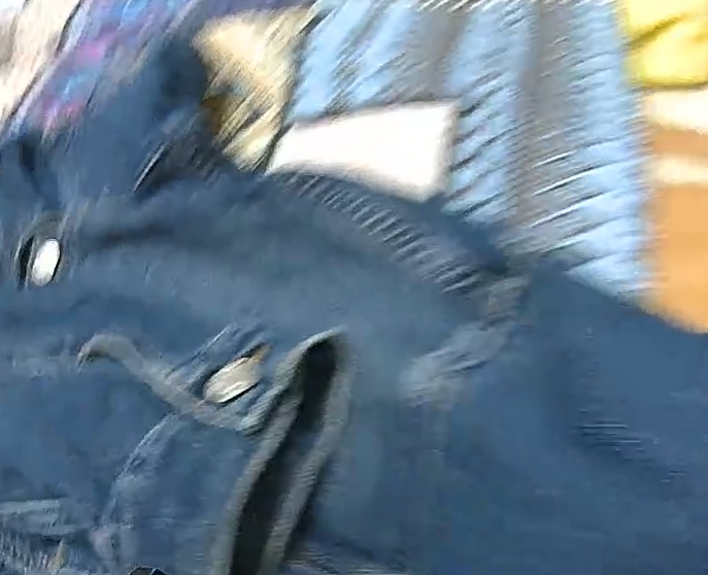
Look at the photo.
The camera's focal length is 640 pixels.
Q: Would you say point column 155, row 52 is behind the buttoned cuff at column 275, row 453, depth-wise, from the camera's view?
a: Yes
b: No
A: a
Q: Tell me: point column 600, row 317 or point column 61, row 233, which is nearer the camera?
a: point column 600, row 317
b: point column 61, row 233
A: a
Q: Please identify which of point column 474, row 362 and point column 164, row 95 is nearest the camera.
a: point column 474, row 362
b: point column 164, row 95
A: a
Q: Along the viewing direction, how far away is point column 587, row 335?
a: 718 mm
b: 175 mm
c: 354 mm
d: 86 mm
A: b
